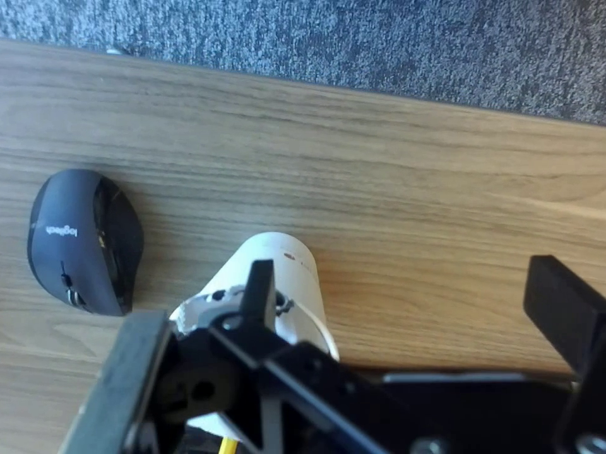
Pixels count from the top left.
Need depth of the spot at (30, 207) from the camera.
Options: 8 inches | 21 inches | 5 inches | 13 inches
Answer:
13 inches
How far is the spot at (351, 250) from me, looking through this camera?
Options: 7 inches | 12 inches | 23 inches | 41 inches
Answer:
12 inches
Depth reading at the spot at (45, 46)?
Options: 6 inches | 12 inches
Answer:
12 inches
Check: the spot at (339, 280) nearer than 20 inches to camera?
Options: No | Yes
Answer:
Yes
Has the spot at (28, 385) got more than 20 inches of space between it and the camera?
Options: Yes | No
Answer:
No
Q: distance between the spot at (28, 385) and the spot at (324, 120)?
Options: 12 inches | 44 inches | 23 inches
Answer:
12 inches
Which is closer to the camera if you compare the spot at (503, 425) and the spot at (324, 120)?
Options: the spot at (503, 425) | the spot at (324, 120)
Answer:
the spot at (503, 425)
